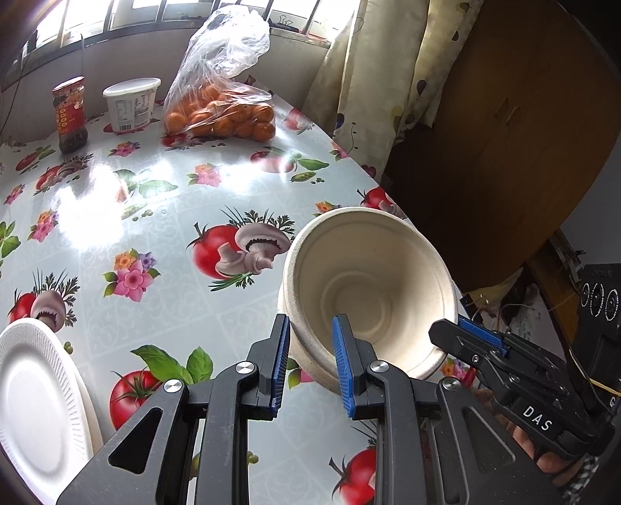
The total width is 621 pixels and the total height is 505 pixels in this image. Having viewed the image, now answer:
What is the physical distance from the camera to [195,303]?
0.600 feet

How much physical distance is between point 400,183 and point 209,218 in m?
0.92

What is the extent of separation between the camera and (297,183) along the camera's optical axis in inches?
12.87

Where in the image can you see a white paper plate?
(35, 400)

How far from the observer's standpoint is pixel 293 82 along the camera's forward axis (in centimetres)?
57.9

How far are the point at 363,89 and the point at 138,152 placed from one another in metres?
0.48

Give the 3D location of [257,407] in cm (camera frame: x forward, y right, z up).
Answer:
(6.6, -1.7, -4.8)

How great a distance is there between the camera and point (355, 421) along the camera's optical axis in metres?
0.16

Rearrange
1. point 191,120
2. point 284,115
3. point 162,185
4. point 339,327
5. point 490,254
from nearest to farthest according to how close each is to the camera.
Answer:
point 339,327 → point 162,185 → point 191,120 → point 284,115 → point 490,254

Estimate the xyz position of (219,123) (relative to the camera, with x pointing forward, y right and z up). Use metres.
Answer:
(0.327, -0.147, 0.227)

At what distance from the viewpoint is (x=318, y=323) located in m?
0.17

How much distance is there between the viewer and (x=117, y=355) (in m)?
0.13

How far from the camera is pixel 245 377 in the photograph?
2.91 inches

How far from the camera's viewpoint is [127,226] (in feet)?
0.65

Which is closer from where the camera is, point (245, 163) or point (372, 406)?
point (372, 406)

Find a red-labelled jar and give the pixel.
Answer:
[69, 115]

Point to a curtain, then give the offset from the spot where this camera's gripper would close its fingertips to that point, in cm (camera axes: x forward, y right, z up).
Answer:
(372, 77), offset (27.9, 14.5, 45.0)

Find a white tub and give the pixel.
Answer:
[131, 103]

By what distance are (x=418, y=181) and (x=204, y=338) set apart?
0.98 metres

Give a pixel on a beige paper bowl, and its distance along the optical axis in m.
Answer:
[372,287], 0.195 m

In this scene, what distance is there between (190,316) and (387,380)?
0.16 meters

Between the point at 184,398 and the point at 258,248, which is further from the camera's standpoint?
the point at 258,248
